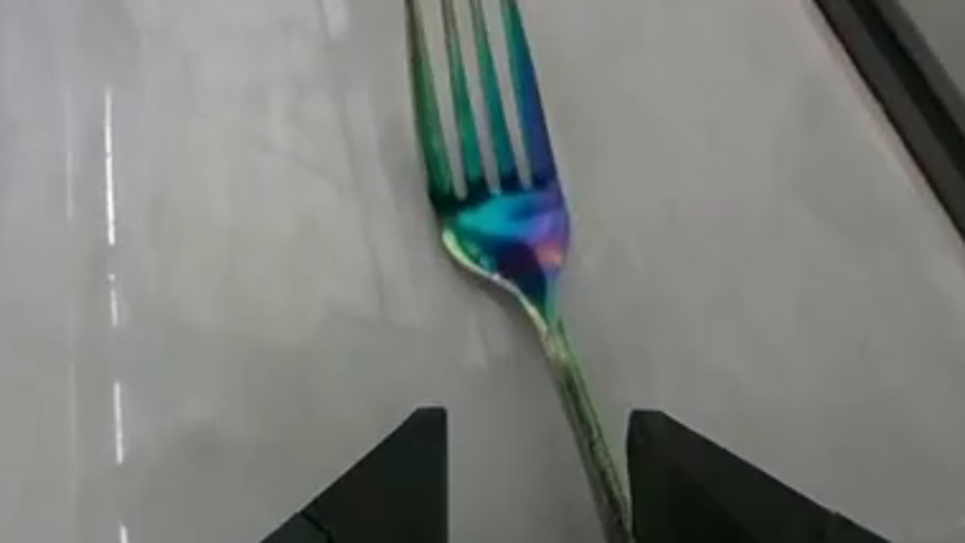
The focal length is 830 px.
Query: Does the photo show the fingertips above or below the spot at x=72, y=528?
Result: above
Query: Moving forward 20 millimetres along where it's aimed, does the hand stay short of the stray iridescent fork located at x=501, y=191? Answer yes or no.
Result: yes
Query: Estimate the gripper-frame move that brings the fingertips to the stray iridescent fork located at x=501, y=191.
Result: 5 millimetres to the left, 26 millimetres up, 34 millimetres forward
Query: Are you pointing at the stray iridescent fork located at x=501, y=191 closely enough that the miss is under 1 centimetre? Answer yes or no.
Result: no
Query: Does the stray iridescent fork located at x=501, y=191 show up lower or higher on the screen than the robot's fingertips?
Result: higher
